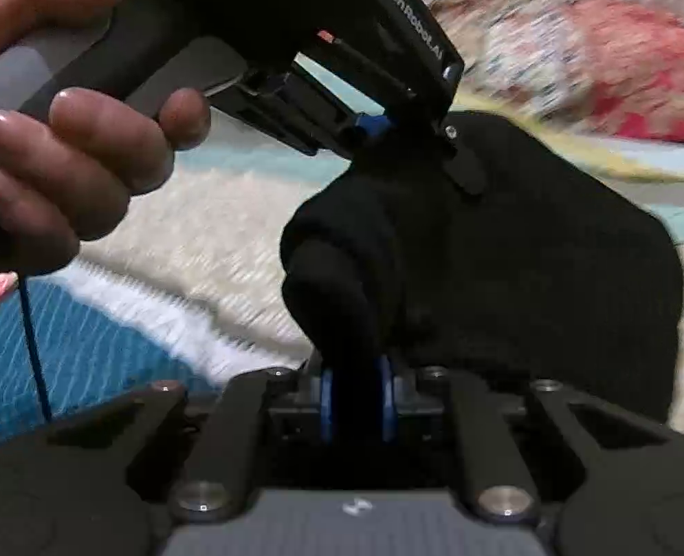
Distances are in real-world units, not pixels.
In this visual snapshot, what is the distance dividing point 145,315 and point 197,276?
6.8 cm

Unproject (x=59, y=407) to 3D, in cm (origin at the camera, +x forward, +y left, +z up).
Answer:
(31.5, 19.9, -9.5)

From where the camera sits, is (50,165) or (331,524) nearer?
(331,524)

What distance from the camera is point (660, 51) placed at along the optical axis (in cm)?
61.3

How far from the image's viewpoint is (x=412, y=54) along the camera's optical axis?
0.393 ft

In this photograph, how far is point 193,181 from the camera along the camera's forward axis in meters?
0.710

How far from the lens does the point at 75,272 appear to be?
486 millimetres

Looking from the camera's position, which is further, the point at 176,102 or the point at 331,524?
the point at 176,102

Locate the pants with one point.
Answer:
(537, 254)

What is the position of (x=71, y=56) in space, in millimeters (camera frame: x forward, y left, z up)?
(119, 76, 60)

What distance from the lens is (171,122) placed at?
0.450ft

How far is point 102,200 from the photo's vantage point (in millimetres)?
132

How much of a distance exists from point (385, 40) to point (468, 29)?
90.8 centimetres

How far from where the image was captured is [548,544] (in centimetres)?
5.1

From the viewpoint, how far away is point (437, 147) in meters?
0.163

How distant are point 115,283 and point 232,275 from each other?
0.395 ft

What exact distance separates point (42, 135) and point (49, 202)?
0.062 ft

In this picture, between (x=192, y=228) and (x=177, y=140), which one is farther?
(x=192, y=228)
